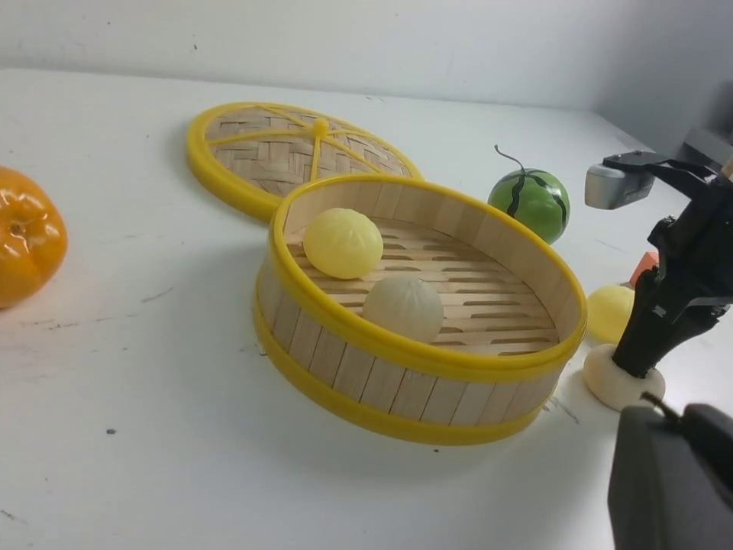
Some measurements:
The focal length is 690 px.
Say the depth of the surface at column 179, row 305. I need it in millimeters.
450
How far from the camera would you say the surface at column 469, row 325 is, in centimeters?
45.8
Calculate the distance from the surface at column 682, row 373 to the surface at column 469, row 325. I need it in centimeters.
21.0
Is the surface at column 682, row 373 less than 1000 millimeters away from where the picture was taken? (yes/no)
yes
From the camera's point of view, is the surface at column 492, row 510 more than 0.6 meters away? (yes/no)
no
